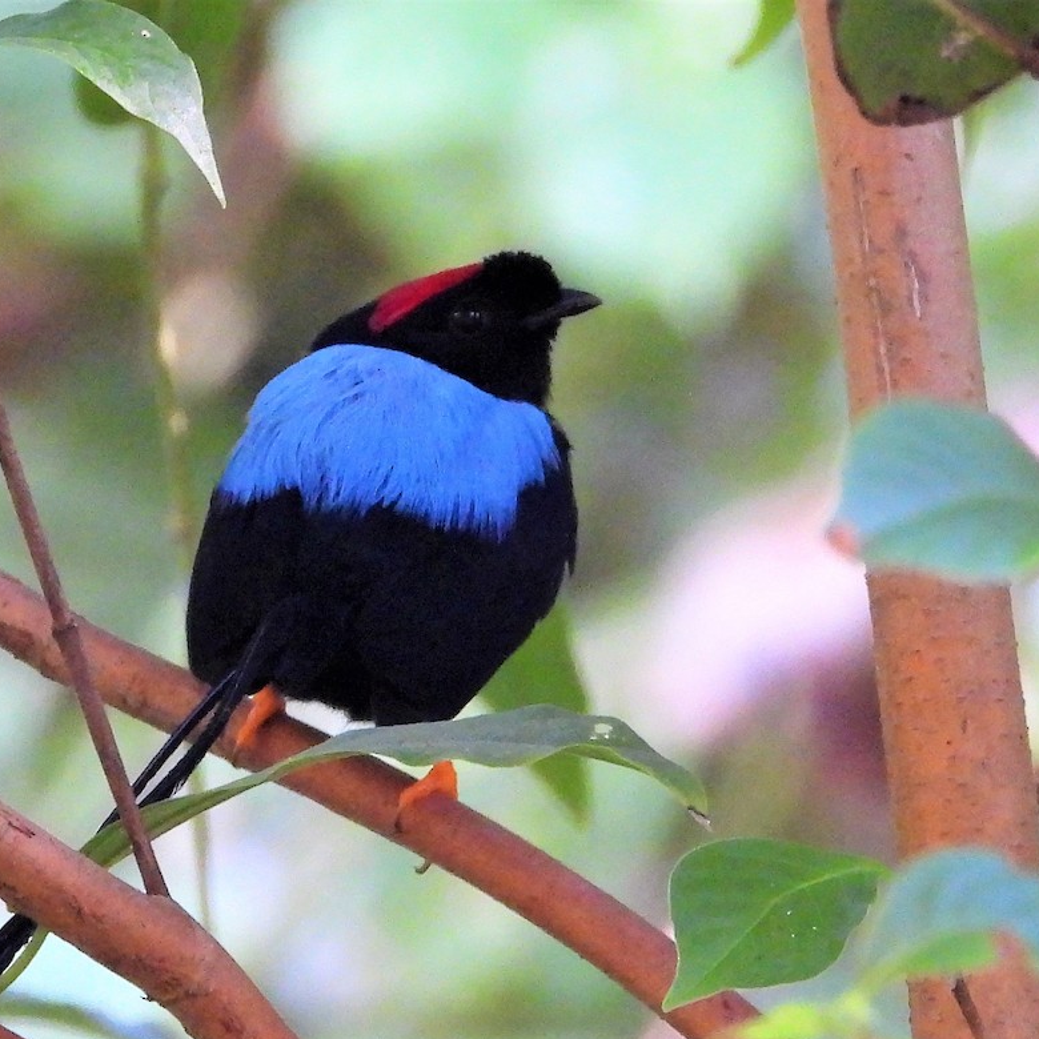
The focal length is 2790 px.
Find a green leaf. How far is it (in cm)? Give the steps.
Location: (438, 746)
Edges: (84, 847), (693, 775)
Span in the image = sqrt((693 - 84)^2 + (847 - 775)^2) = 613 px
Real span ≈ 8.5 cm
Distance = focal length * real span / span in the image = 2790 * 8.5 / 613 = 38.7 cm
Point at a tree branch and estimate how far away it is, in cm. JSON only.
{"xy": [23, 497], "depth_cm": 37.4}
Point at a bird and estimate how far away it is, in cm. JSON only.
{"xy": [361, 544], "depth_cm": 49.7}
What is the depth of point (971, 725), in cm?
41.3
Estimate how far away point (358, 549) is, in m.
0.497
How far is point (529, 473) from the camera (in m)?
0.530
